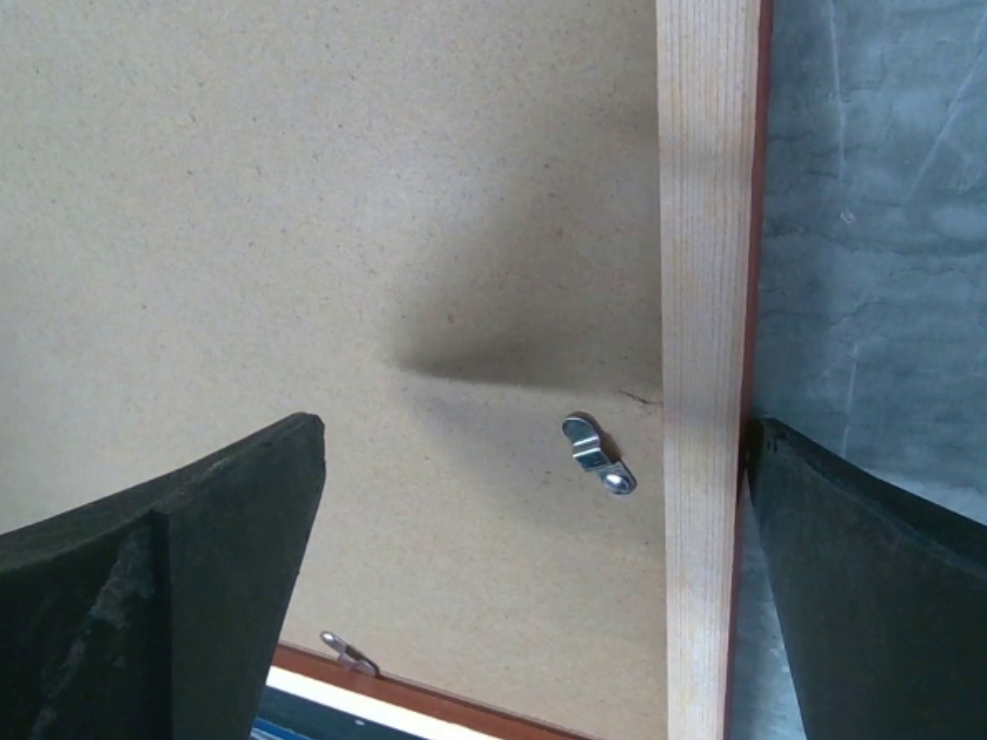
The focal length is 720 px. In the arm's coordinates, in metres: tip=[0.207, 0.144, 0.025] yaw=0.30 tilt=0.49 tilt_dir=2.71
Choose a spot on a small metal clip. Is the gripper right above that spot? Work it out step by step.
Small metal clip: at (591, 455)
Going straight down, the gripper lands at: (553, 397)
Offset right in the picture ≈ 0.009 m
Offset up in the picture ≈ -0.013 m
Picture right, in the arm's axes = (cos(yaw), sin(yaw)) = (cos(0.30), sin(0.30)) = (0.955, 0.296)
Picture up, in the arm's axes = (-sin(yaw), cos(yaw)) = (-0.296, 0.955)
Move = offset right * picture right + offset up * picture up = 0.009 * (0.955, 0.296) + (-0.013) * (-0.296, 0.955) = (0.012, -0.010) m
Target = tip + move = (0.207, 0.144) + (0.012, -0.010) = (0.219, 0.134) m
Distance to move = sqrt(0.012^2 + (-0.010)^2) = 0.016 m
Lined up (within 0.02 m)? 0.016 < 0.02, so yes
